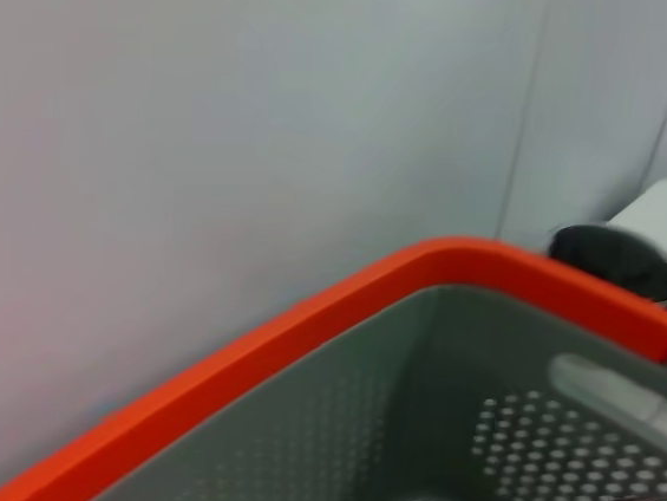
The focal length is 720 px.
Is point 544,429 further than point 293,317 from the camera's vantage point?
Yes

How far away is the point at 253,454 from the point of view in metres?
0.314

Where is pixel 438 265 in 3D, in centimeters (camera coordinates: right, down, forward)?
(5.0, 0.7, 34.4)

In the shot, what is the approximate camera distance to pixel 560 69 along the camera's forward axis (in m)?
0.497

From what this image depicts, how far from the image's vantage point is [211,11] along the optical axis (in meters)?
0.260

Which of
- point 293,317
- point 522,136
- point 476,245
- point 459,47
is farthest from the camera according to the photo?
point 522,136

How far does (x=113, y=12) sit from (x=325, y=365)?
16.9 centimetres

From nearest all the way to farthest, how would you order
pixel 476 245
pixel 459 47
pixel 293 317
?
pixel 293 317 → pixel 476 245 → pixel 459 47

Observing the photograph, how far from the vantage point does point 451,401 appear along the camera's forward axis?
39.2cm

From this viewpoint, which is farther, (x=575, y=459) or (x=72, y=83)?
(x=575, y=459)

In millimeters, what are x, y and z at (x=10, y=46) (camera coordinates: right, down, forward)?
(-94, -60, 213)

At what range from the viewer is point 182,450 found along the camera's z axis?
0.275 metres

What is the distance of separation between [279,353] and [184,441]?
5.0 centimetres

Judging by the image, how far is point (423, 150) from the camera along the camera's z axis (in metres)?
0.403

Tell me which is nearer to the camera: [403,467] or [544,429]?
[544,429]

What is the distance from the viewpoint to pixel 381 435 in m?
0.394

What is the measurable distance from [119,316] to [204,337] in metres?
0.053

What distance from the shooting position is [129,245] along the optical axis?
27.7 cm

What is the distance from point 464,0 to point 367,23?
0.076 m

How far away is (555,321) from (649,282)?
0.144m

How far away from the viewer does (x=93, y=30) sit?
0.755 feet

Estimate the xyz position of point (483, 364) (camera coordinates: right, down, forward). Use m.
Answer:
(0.078, 0.059, 0.372)

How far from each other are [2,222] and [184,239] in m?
0.077
